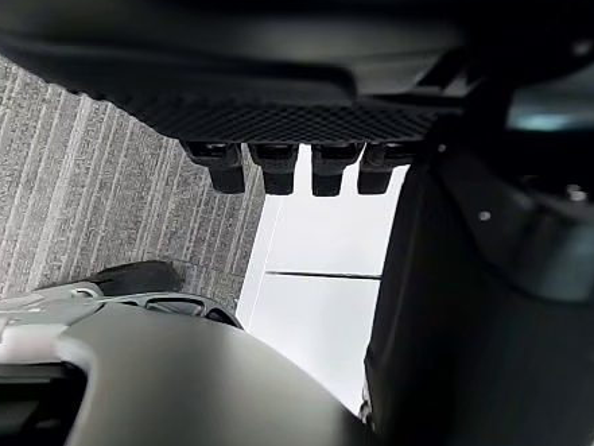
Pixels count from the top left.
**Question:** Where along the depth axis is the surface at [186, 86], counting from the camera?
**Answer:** It's about 2.5 inches away.

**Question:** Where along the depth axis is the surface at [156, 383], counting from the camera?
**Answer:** It's about 2.8 inches away.

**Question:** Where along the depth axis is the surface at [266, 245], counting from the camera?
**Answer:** It's about 22.7 inches away.

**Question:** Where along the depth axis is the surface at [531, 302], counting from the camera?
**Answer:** It's about 1.8 inches away.

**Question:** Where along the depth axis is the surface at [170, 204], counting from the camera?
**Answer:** It's about 23.6 inches away.

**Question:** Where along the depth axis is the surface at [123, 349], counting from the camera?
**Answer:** It's about 3.3 inches away.

